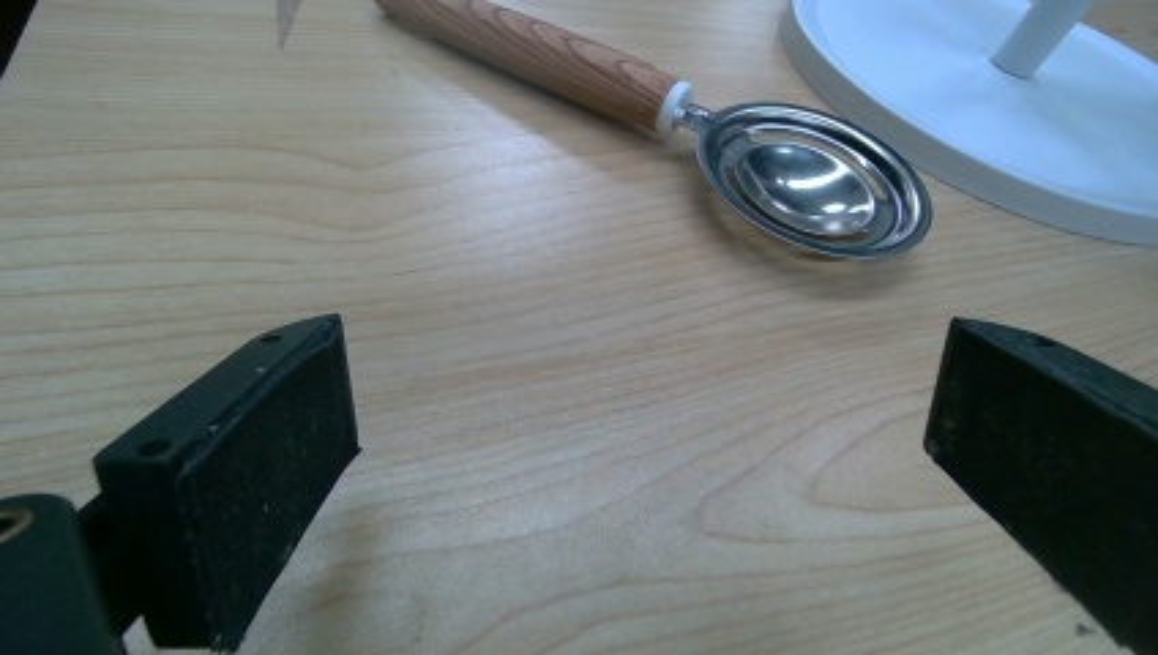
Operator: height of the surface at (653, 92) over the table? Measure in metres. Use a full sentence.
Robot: The surface at (653, 92) is 0.018m above the table.
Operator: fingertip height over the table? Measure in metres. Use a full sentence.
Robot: The fingertips are 0.020m off the table.
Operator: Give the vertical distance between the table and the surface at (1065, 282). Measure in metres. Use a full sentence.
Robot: Relative to the table, the height of the surface at (1065, 282) is 0.000m.
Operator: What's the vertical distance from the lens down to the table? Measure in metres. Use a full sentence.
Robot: The camera is 0.111m above the table.
